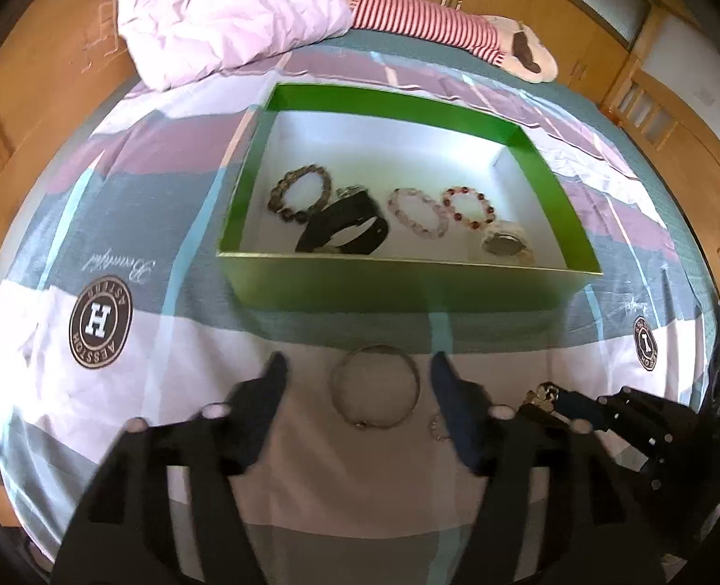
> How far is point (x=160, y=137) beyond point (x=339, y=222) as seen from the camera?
93 millimeters
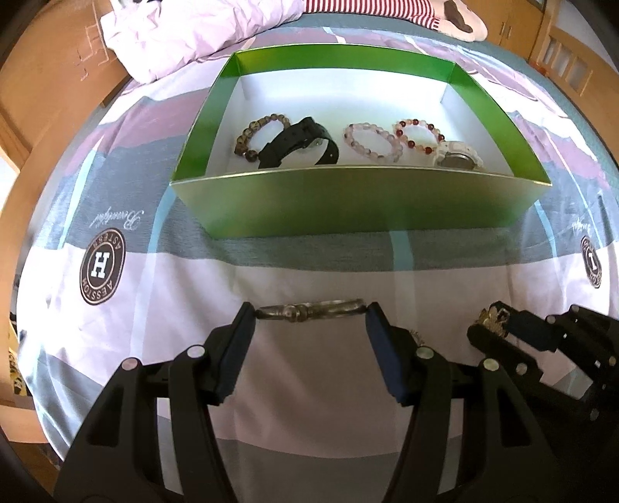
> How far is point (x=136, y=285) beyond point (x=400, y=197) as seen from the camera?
28 millimeters
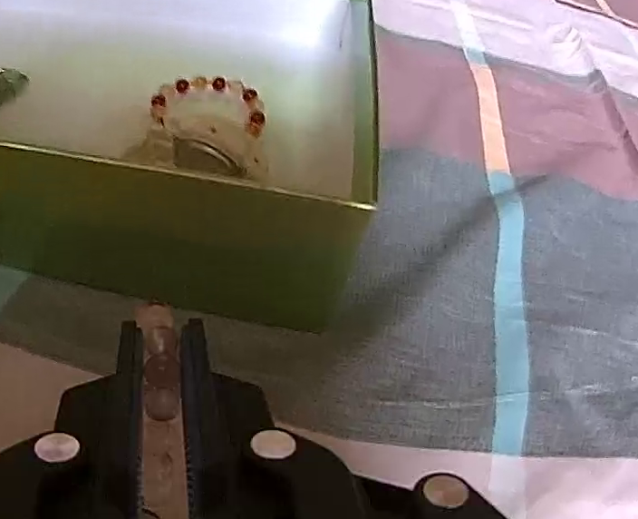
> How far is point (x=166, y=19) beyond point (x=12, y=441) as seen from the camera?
155 millimeters
